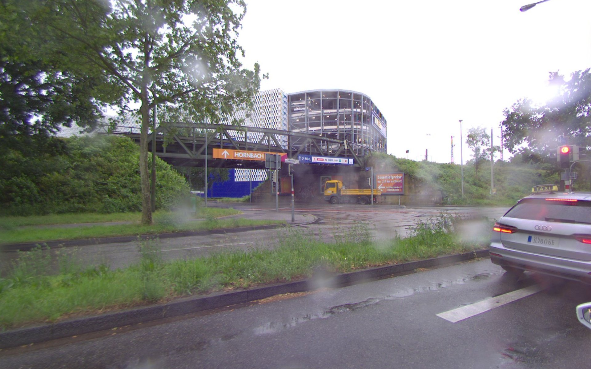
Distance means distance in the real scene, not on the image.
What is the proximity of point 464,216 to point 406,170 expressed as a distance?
32.6m

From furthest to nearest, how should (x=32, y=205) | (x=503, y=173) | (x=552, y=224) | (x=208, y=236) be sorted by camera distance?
(x=503, y=173)
(x=32, y=205)
(x=208, y=236)
(x=552, y=224)

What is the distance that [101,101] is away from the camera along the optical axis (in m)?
15.9

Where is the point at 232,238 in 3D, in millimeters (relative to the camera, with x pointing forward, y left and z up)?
(12798, 2769, -2103)

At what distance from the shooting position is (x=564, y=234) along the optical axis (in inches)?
166

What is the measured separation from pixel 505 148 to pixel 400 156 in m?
28.1

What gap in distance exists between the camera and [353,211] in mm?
23757

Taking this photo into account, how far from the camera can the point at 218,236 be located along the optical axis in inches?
490

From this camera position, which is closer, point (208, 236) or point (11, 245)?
point (11, 245)

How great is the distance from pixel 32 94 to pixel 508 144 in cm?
6626

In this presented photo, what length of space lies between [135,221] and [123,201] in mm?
10332

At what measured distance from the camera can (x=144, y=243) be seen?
12.1 meters

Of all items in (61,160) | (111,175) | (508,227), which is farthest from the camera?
(111,175)

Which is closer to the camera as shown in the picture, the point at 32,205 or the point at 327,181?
the point at 32,205

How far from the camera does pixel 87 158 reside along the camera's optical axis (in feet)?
79.7

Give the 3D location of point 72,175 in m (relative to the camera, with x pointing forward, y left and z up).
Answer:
(22.42, 16.64, 0.80)

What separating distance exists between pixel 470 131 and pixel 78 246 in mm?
52467

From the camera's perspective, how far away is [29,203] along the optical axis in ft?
60.9

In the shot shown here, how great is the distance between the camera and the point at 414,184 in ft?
131

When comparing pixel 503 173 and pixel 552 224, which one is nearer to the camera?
pixel 552 224

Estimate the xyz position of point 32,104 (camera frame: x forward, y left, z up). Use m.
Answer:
(16.67, 14.58, 4.35)

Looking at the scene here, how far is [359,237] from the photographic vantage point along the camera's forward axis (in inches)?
267

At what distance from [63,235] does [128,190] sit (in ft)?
43.7
